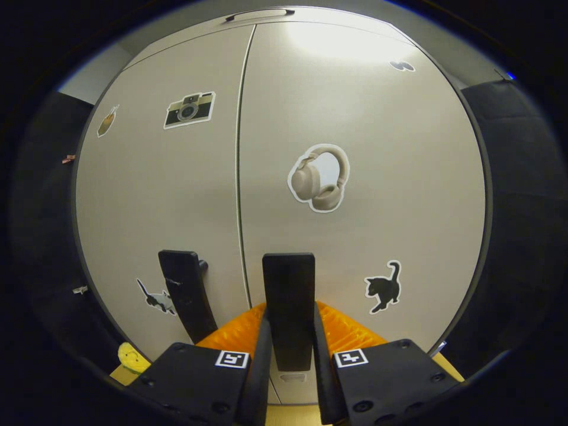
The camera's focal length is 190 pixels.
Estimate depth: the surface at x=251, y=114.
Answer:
around 122 millimeters
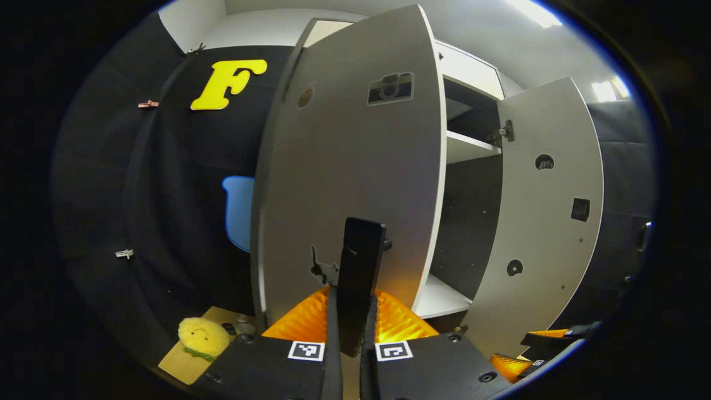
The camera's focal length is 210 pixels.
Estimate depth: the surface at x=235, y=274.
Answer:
around 640 millimeters
